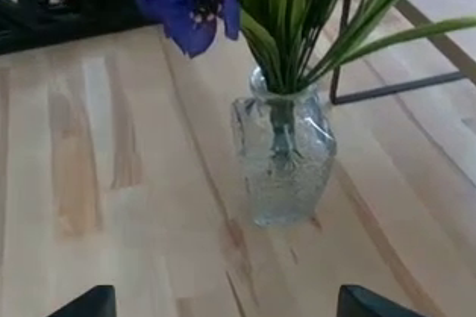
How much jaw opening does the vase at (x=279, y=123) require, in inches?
2.6 in.
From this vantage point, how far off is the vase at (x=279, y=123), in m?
0.331 m.
